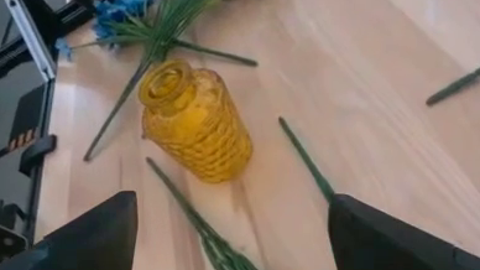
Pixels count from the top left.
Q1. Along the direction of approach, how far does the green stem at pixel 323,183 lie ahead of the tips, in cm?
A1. The axial distance from the jaws to the green stem at pixel 323,183 is 17 cm.

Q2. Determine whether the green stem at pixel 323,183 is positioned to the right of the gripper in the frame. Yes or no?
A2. yes

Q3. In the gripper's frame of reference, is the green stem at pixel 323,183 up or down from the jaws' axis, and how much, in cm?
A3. The gripper's vertical error to the green stem at pixel 323,183, expressed in its own frame, is 8 cm down.

